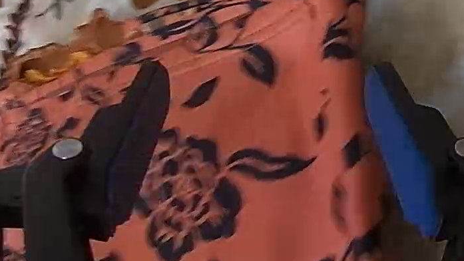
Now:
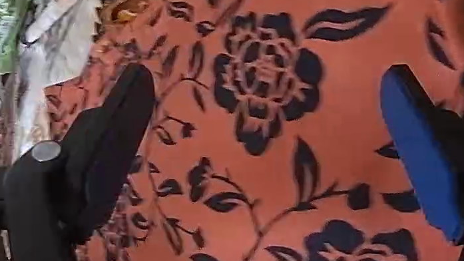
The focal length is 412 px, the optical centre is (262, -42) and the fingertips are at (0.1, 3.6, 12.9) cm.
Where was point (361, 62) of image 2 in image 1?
[277, 204]
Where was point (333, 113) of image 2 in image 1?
[247, 244]
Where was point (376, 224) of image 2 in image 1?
out of view
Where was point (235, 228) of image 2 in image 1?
out of view
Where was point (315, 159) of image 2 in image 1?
out of view
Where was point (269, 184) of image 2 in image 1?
out of view
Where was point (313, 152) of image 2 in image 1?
out of view
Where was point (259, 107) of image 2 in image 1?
[174, 221]
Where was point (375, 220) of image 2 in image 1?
out of view
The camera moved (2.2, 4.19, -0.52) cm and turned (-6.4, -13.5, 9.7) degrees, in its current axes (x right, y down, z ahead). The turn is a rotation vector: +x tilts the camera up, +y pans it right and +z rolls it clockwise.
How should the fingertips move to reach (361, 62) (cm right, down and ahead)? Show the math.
Match in image 1: (277, 204)
Lens distortion: too large to triangulate
Estimated depth ≈ 16.6 cm
Right of the camera ≈ 4.2 cm
Down from the camera ≈ 4.4 cm
Offset = (right, down, depth) − fingertips = (4.2, 4.4, 16.6) − (0.1, 3.6, 12.9) = (4.1, 0.8, 3.7) cm
Would the fingertips close on that exact spot? no
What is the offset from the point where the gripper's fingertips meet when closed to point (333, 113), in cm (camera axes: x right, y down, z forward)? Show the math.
Match in image 1: (247, 244)
Lens distortion: too large to triangulate
Estimated depth ≈ 16.8 cm
Right of the camera ≈ 3.1 cm
Down from the camera ≈ 6.7 cm
Offset = (right, down, depth) − fingertips = (3.1, 6.7, 16.8) − (0.1, 3.6, 12.9) = (3.0, 3.1, 3.9) cm
Would the fingertips close on that exact spot? no
